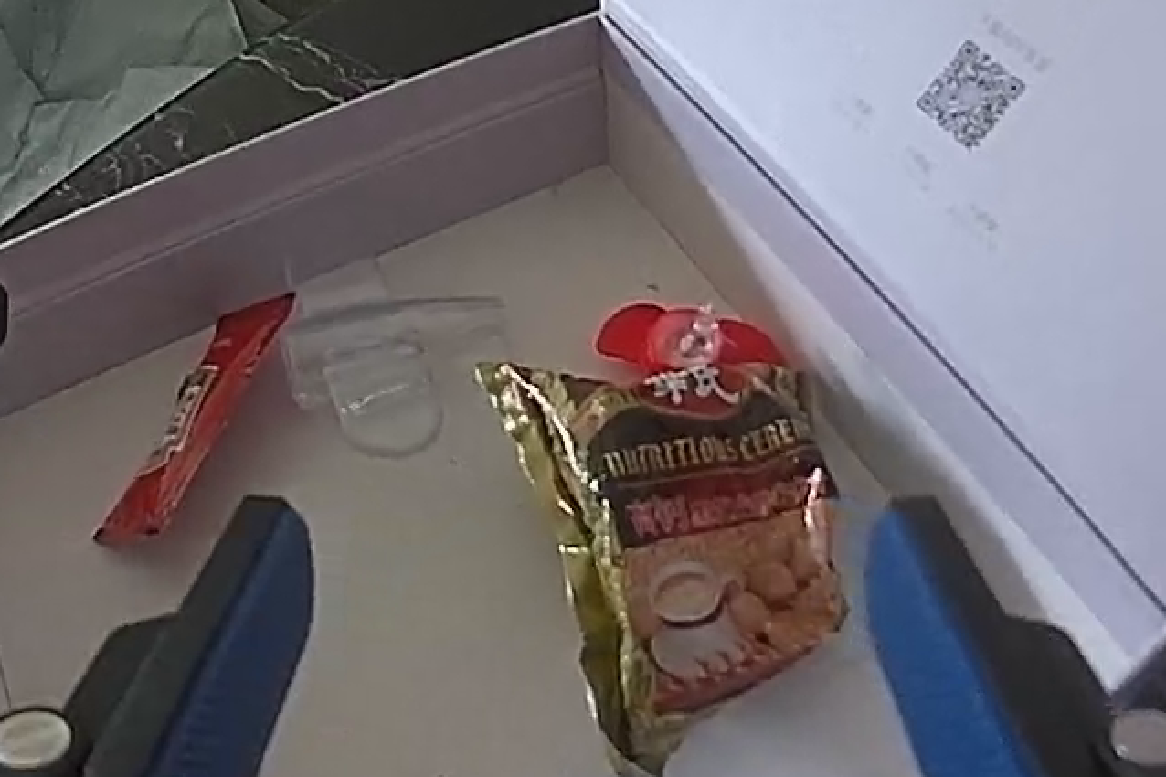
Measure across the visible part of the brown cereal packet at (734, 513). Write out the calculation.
True span ≈ 5.8 cm
Opposite edges: (565, 573), (829, 481)
Apparent span = √((829 - 565)² + (573 - 481)²) = 280 px
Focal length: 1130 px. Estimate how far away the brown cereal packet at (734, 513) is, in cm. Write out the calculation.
Distance = focal length × true span / apparent span = 1130 × 5.8 / 280 = 23.4 cm
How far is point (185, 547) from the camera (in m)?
0.262
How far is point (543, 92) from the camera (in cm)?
32.0
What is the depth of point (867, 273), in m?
0.241
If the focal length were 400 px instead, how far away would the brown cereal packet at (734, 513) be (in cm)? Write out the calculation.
Distance = focal length × true span / apparent span = 400 × 5.8 / 280 = 8.3 cm
